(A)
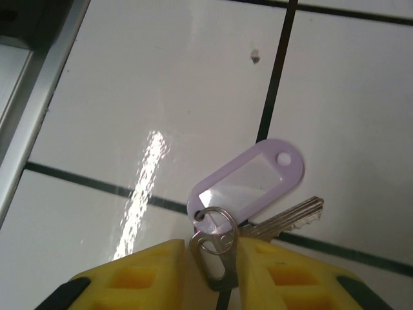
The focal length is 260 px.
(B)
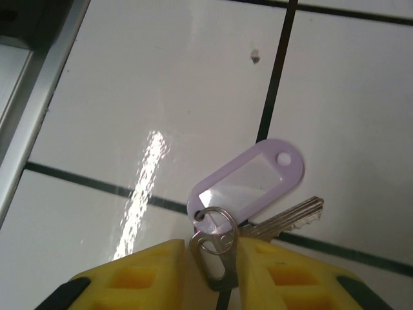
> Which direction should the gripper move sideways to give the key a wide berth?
Left.
